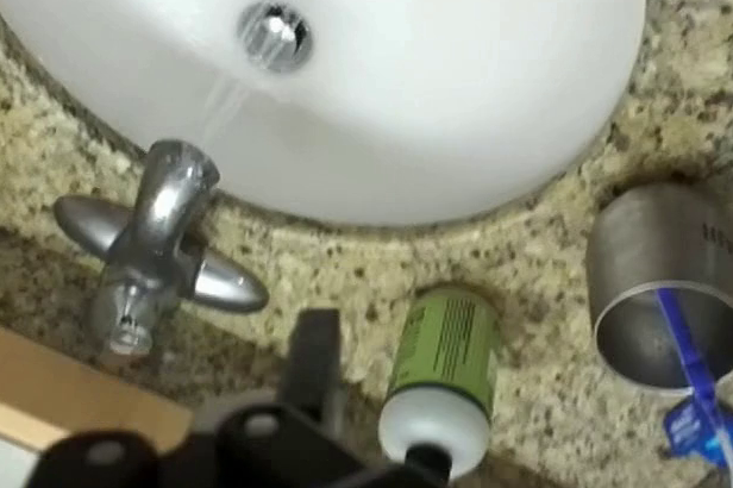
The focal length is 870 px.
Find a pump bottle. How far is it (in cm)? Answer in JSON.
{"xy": [444, 360], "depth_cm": 53.8}
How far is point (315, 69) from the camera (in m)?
0.541
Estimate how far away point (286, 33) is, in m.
0.529
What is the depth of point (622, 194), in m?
0.525
